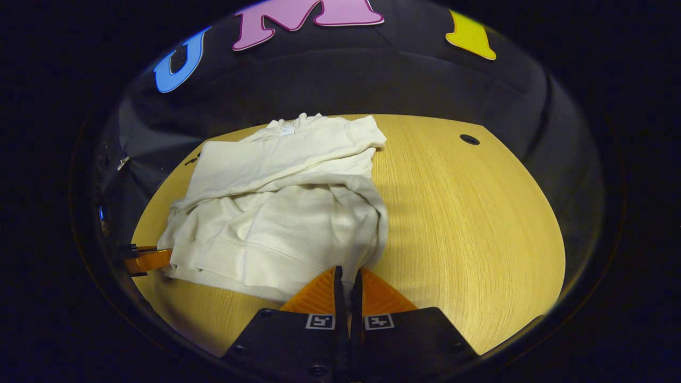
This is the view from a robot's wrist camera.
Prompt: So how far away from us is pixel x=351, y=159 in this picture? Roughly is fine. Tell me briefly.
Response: 27 centimeters.

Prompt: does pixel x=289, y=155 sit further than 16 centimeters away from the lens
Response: Yep.

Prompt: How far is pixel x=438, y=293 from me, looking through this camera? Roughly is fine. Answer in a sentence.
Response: The depth is 13 centimeters.

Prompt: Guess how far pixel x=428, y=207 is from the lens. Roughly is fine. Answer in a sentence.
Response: The depth is 21 centimeters.

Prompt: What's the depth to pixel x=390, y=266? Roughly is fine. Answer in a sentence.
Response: Pixel x=390, y=266 sits about 16 centimeters away.

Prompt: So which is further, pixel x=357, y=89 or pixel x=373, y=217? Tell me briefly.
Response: Probably pixel x=357, y=89.

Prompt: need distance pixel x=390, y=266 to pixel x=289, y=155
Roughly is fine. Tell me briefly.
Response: Estimated: 27 centimeters.

